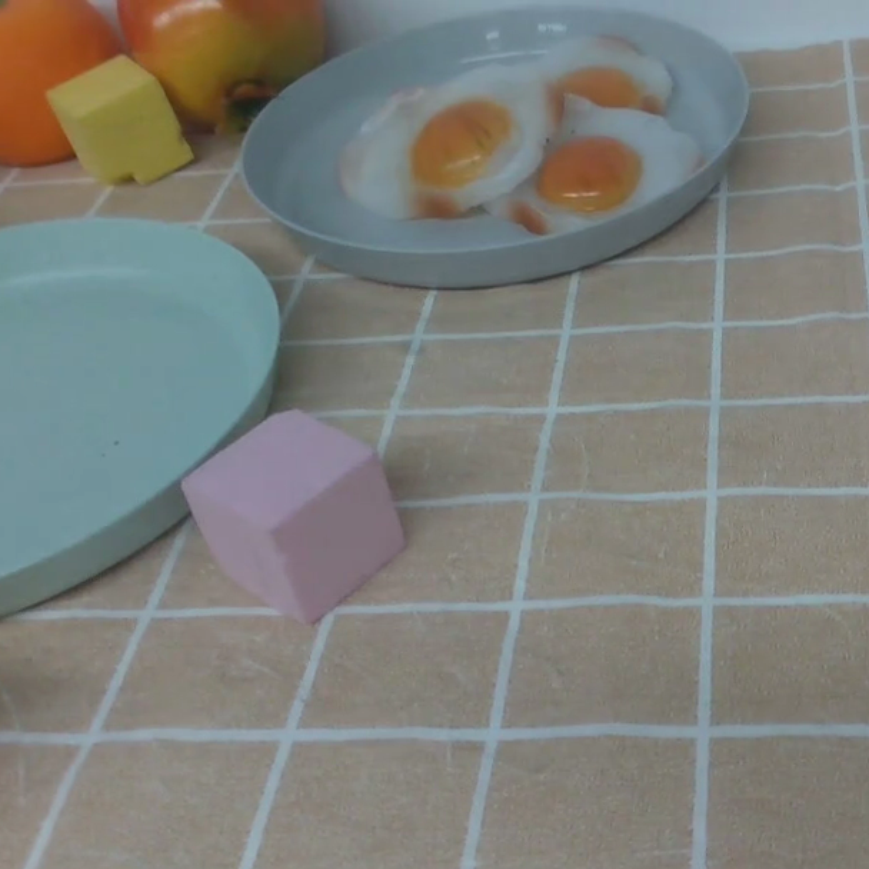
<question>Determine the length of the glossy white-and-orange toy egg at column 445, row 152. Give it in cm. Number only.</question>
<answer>8.8</answer>
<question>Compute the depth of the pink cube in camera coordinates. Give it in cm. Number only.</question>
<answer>30.8</answer>
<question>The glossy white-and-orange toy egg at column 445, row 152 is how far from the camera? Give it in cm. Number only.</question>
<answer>46.8</answer>
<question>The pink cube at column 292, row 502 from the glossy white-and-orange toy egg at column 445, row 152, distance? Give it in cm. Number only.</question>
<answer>20.7</answer>
